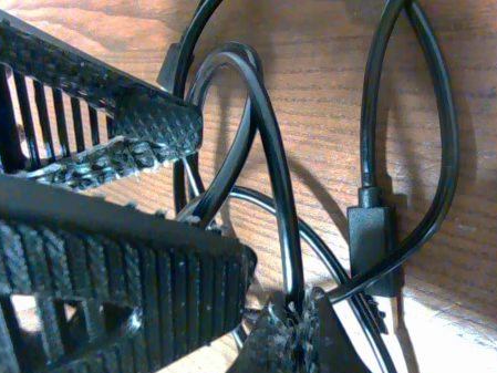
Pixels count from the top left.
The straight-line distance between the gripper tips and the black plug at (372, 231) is four centimetres.
